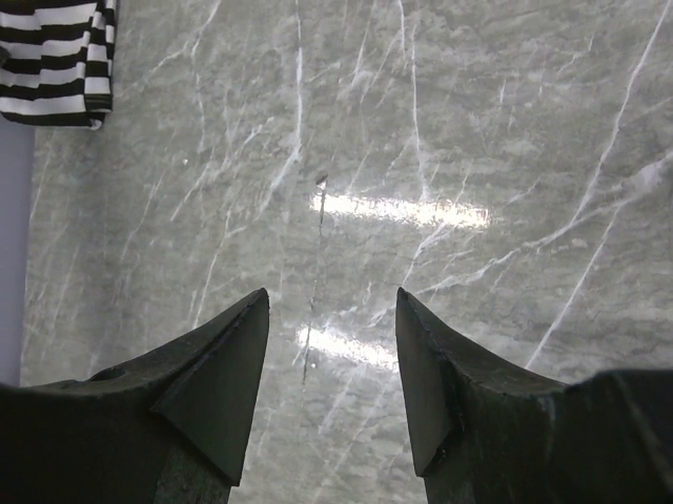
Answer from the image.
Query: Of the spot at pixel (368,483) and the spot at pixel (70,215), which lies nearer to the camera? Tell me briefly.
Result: The spot at pixel (368,483) sits closer.
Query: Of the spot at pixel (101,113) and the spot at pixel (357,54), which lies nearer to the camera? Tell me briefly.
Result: The spot at pixel (357,54) sits closer.
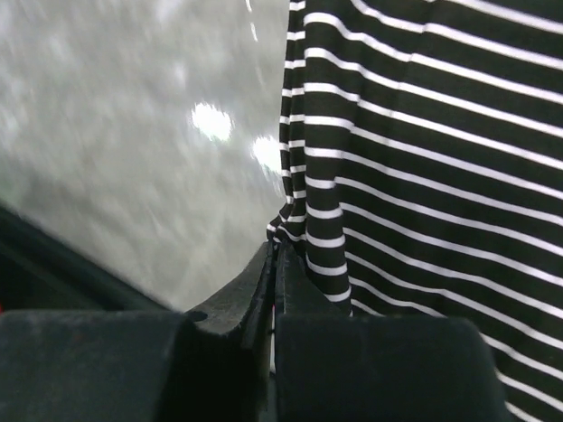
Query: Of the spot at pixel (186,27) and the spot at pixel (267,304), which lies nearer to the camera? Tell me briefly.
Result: The spot at pixel (267,304) sits closer.
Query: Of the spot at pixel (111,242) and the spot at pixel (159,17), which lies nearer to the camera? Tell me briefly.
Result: The spot at pixel (159,17) sits closer.
